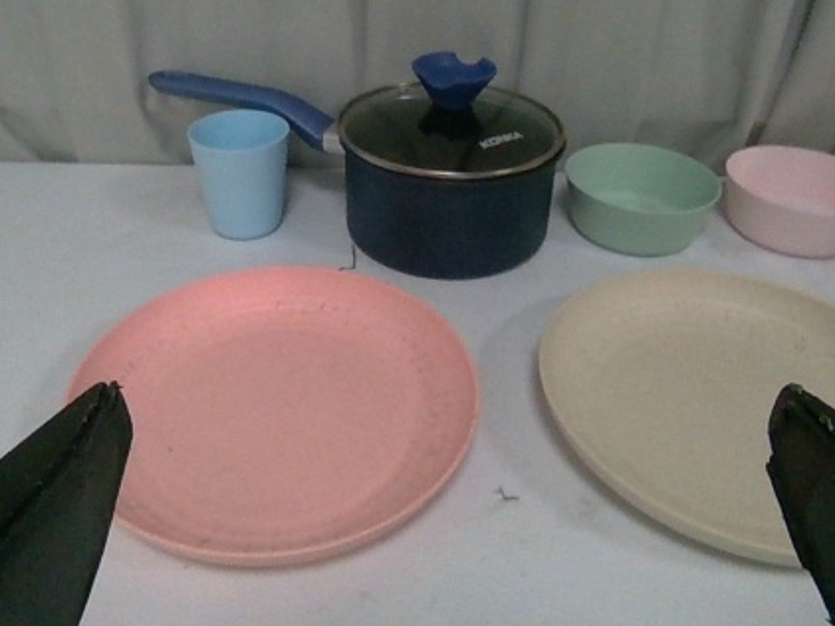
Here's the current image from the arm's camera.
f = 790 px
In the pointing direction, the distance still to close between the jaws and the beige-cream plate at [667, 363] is 0.300m.
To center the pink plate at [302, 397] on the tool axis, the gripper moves 0.043m to the left and 0.254m down.
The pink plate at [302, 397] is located 0.380m from the end effector's fingertips.
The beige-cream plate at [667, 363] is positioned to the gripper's right.
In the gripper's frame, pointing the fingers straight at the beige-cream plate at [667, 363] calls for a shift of 0.180m to the right and 0.247m down.
